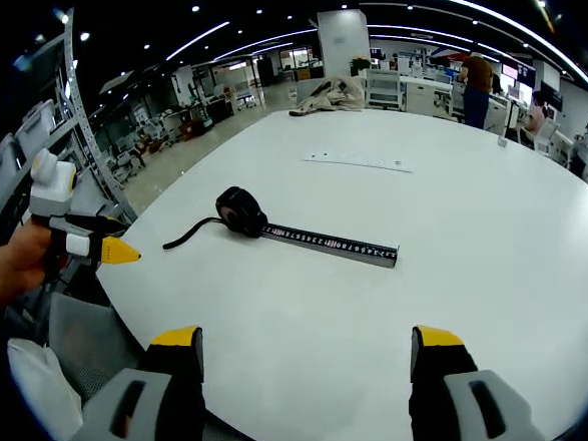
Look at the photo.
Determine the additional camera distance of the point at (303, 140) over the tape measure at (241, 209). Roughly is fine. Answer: 34 centimetres
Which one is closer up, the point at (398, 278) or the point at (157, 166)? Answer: the point at (398, 278)
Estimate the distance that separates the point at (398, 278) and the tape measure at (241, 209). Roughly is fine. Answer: 27 centimetres
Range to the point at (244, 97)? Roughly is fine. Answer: 522 centimetres
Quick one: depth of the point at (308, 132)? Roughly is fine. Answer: 75 centimetres
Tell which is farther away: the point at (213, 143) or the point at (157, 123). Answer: the point at (157, 123)
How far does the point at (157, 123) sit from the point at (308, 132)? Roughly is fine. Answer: 521 centimetres
